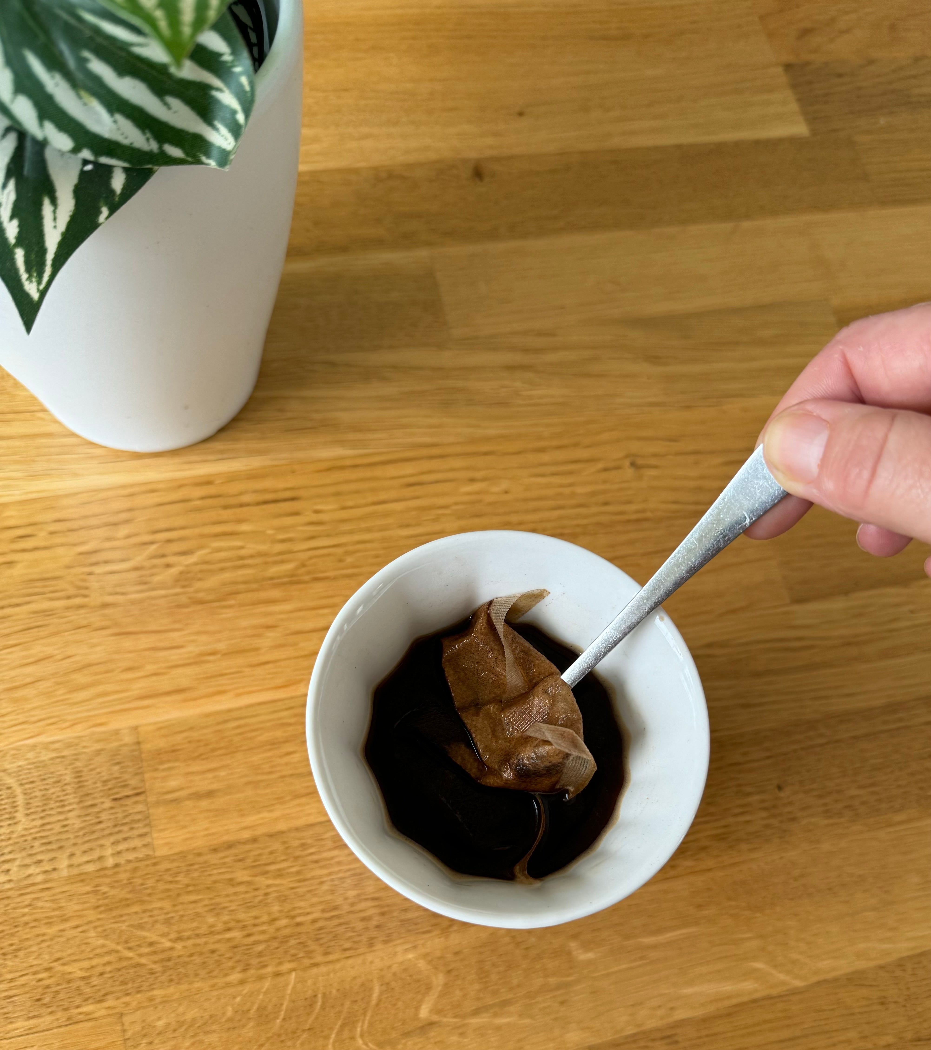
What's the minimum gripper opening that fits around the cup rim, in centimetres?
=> 8.5 centimeters.
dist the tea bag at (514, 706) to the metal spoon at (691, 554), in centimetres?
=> 5.4 centimeters.
